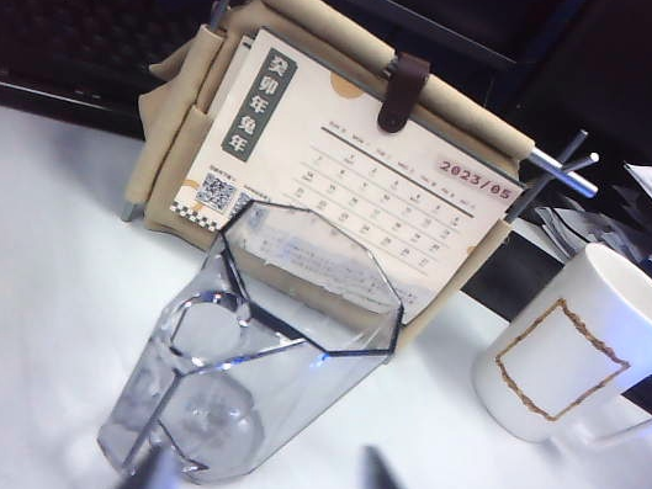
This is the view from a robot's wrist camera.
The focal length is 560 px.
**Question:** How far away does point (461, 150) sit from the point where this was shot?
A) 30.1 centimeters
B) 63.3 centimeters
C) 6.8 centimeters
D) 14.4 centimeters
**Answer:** A

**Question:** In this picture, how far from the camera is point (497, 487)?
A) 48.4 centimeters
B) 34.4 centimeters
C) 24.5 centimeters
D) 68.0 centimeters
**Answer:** B

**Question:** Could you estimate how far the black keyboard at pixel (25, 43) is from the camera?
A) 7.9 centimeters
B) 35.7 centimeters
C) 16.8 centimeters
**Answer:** B

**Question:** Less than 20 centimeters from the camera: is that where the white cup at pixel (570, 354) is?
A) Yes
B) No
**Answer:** B

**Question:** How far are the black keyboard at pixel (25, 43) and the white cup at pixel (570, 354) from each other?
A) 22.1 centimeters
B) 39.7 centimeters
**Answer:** B

